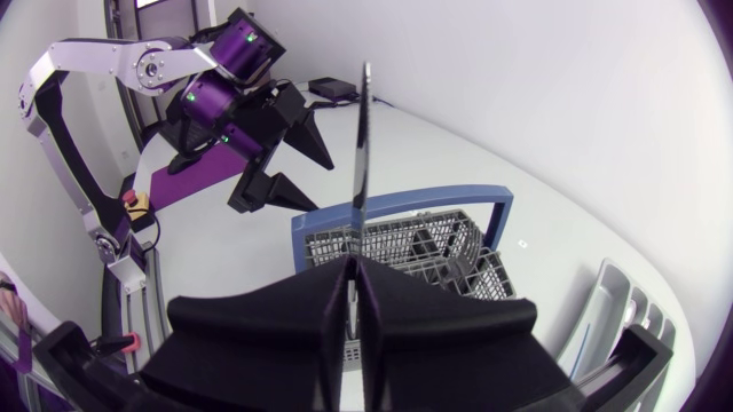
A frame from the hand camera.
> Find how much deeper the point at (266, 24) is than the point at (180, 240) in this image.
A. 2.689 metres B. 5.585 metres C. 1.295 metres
C
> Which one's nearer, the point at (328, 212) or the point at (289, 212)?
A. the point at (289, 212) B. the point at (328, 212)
B
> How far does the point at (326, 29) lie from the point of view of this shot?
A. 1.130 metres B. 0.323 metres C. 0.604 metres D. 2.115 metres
A
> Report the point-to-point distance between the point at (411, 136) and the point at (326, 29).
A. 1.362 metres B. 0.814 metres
B
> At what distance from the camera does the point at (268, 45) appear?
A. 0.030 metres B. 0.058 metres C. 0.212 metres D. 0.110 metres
C
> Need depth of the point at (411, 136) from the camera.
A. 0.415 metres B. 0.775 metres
B
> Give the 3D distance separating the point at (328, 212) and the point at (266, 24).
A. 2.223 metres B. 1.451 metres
A
